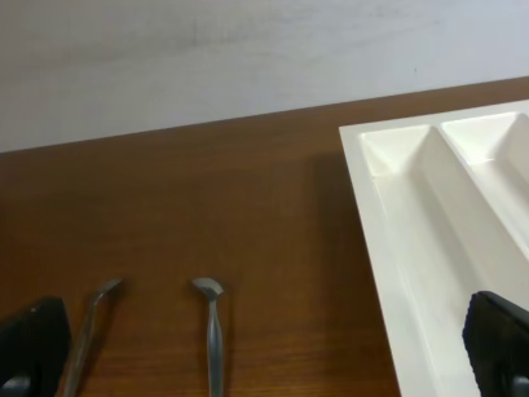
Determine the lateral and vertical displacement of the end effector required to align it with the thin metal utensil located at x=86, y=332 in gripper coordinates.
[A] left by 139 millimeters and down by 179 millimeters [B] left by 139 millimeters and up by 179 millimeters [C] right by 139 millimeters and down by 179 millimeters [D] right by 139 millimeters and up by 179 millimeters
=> [A]
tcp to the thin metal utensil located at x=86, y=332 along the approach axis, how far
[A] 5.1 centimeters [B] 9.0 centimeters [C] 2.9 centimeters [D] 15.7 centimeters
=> [D]
